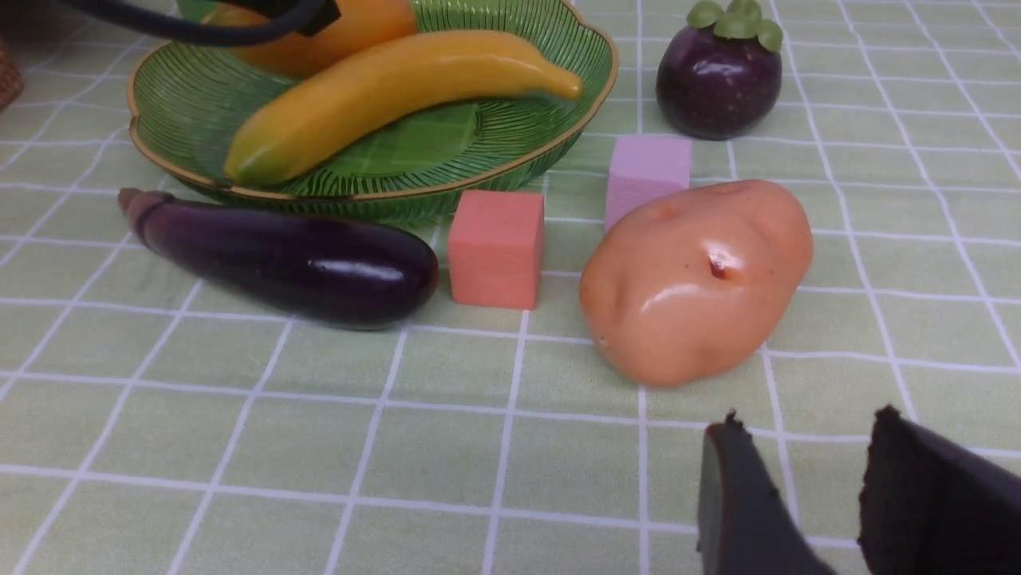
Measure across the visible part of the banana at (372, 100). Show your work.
Actual size ≈ 15.9 cm
Edge pixels: (232, 140), (541, 53)
Size in the image = √((541 − 232)² + (140 − 53)²) = 321 px
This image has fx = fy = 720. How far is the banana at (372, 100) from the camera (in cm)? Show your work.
Distance from the camera = focal length × actual size ÷ size in the image = 720 × 15.9 ÷ 321 = 35.7 cm
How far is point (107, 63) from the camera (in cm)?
45.8
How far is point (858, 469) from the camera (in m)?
0.238
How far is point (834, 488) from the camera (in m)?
0.234
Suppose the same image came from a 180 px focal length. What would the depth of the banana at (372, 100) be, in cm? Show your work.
Distance from the camera = focal length × actual size ÷ size in the image = 180 × 15.9 ÷ 321 = 8.9 cm
